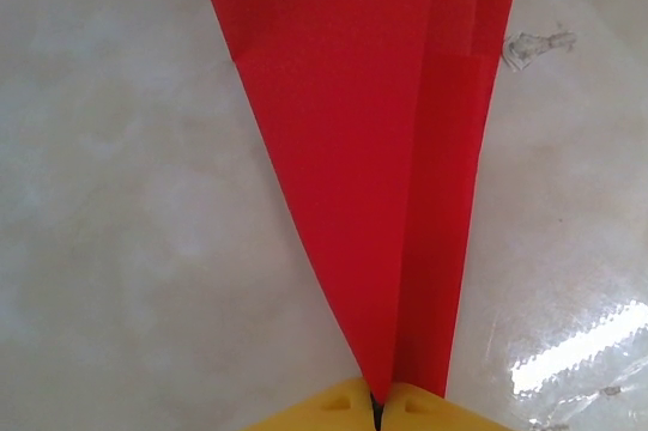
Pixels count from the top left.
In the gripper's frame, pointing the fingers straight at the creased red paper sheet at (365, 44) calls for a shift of 0.3 cm left and 6.5 cm up.
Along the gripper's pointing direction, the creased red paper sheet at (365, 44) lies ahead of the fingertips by 2.6 cm.
